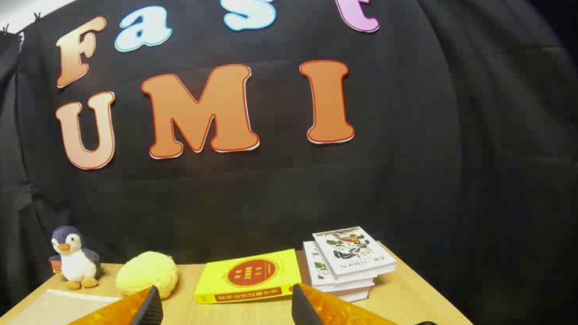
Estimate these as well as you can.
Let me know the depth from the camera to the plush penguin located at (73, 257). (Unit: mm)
485 mm.

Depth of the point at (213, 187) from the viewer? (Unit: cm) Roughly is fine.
78 cm.

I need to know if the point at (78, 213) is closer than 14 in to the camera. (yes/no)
No.

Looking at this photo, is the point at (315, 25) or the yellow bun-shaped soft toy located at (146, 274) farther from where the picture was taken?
The point at (315, 25).

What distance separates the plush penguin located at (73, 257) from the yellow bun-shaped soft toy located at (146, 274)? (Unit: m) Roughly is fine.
0.27 m.

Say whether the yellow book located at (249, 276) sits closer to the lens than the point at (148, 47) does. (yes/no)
Yes.

